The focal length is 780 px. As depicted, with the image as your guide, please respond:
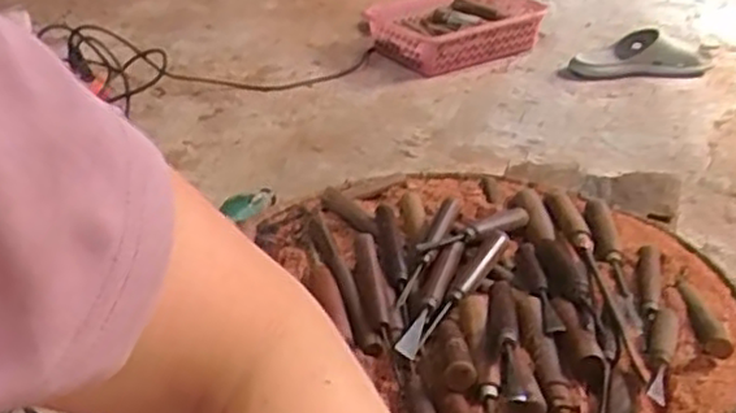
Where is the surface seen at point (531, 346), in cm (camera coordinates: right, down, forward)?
(14.4, 12.3, 68.5)

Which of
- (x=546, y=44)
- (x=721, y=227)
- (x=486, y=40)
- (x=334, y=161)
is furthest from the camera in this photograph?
(x=546, y=44)

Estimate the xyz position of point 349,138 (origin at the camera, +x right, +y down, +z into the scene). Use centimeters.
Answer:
(-3.1, -11.2, 127.6)

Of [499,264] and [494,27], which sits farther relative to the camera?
[494,27]

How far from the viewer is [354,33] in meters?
1.71

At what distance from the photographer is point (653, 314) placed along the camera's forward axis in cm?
73.1

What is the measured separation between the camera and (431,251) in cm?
78.2

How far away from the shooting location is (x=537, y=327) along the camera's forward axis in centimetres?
69.3

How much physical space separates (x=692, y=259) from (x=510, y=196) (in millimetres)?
227

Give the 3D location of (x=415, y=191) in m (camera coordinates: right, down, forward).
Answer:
(0.057, -0.018, 0.939)

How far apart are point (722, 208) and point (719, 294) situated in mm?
382

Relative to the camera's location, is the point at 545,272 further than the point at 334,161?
No

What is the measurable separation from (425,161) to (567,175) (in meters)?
0.26

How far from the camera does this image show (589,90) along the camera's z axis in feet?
4.92

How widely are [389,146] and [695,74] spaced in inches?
29.10

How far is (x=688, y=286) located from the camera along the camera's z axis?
77.6cm

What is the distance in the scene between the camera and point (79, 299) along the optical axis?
18.7 centimetres

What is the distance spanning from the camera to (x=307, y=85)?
143.0cm

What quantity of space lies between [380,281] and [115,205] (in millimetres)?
556

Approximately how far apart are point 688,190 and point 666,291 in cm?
40.0

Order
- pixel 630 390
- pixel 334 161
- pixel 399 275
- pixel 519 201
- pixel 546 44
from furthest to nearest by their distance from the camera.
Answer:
pixel 546 44, pixel 334 161, pixel 519 201, pixel 399 275, pixel 630 390

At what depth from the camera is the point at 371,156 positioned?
1.25 meters

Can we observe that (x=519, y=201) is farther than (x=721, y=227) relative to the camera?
No
